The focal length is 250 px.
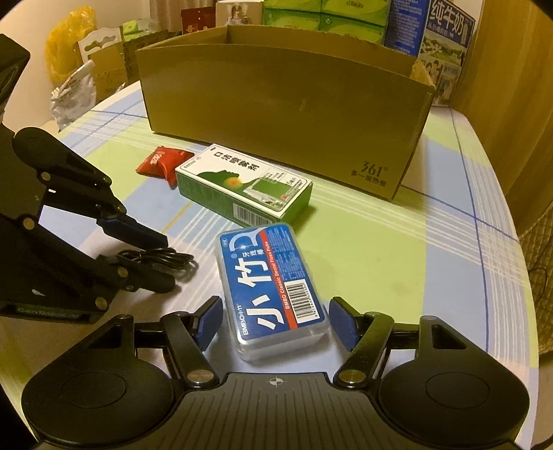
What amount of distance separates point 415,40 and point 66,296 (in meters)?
0.595

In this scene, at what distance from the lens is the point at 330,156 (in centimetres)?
24.6

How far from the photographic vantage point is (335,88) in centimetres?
19.0

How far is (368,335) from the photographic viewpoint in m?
0.080

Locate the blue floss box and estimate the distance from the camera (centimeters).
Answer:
[273,280], 14.9 centimeters

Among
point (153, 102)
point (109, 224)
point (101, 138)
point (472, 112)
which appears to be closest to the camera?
point (109, 224)

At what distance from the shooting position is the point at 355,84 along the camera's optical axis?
0.590 ft

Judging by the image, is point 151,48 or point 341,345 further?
point 151,48

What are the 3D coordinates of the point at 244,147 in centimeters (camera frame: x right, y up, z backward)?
(-3.5, 10.4, -28.4)

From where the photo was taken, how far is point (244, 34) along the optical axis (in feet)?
1.142

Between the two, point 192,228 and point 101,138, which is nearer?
point 192,228

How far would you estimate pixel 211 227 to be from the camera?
218 mm

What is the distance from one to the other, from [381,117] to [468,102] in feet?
1.833

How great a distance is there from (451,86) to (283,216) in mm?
619

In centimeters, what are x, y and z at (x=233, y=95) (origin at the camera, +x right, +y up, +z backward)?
(-4.3, 14.6, -23.4)

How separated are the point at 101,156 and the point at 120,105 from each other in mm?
204

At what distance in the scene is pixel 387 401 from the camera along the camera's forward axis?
0.145 ft

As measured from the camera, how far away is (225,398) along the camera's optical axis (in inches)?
1.88
